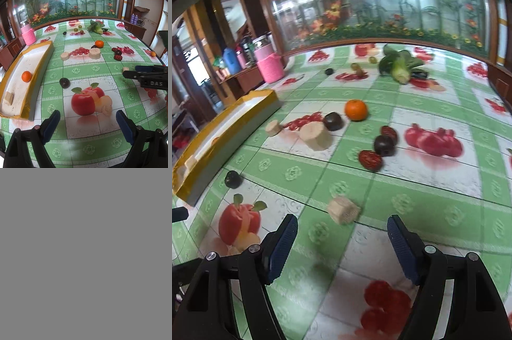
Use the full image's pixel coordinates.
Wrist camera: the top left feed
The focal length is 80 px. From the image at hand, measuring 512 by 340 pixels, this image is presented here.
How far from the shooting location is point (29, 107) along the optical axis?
13.4cm

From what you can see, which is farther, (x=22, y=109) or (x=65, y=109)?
(x=65, y=109)

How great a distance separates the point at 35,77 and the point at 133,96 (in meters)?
0.247

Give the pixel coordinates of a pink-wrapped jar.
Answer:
[28, 35]

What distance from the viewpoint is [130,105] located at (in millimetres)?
161

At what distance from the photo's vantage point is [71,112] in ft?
0.521

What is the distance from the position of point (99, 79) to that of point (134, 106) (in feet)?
0.378

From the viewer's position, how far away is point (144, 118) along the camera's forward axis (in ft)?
0.454

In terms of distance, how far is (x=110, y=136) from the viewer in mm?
127

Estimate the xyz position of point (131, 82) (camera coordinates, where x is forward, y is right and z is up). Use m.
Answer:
(0.197, 0.134, 0.007)

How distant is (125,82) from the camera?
0.196m

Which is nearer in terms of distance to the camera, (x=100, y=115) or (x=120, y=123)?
(x=120, y=123)

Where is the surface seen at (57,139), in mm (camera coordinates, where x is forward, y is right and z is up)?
(126, -56, -111)

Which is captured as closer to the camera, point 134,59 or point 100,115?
point 100,115

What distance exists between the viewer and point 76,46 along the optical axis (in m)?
0.299

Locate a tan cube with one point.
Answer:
(9, 98)

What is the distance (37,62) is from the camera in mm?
259

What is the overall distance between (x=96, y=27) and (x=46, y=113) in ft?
1.554

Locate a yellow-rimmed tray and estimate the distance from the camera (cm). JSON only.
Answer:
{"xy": [40, 72], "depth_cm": 18.9}

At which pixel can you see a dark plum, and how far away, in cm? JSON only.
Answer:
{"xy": [64, 83], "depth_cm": 17.9}

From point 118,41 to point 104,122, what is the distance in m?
0.382
